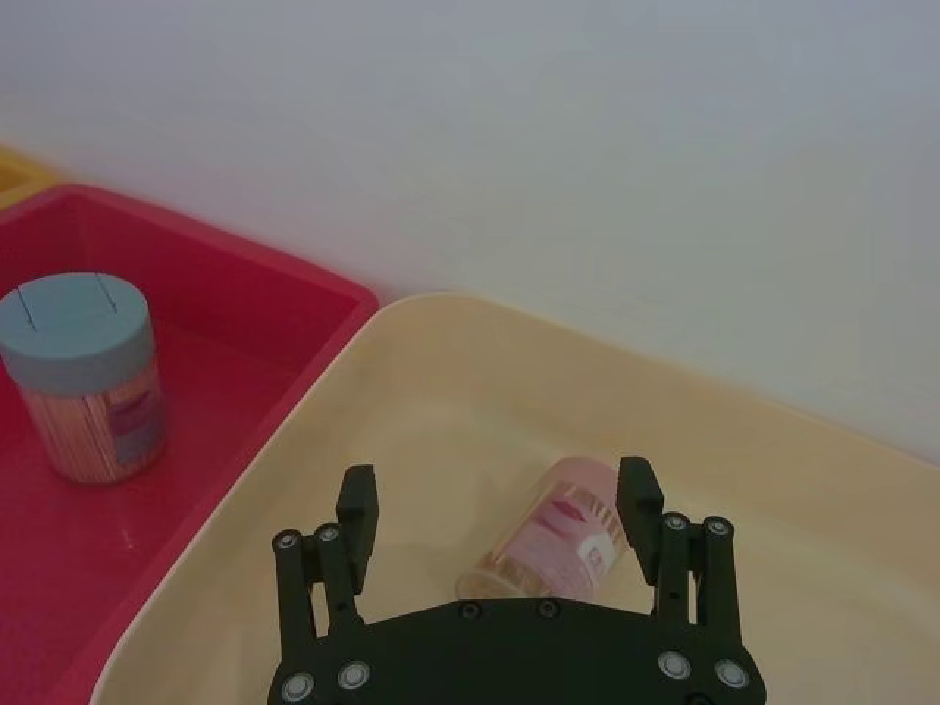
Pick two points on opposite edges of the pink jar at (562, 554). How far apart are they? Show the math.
Physical span ≈ 4.1 cm
Endpoints: (519, 519), (600, 585)
Apparent span = √((600 − 519)² + (585 − 519)²) = 104 px
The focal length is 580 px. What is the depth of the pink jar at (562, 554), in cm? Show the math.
Distance from the camera = focal length × physical span ÷ apparent span = 580 × 4.1 ÷ 104 = 22.9 cm
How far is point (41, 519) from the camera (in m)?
0.235
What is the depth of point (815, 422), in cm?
27.1
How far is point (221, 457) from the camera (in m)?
0.273
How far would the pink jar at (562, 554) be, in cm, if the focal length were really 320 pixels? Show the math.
Distance from the camera = focal length × physical span ÷ apparent span = 320 × 4.1 ÷ 104 = 12.6 cm
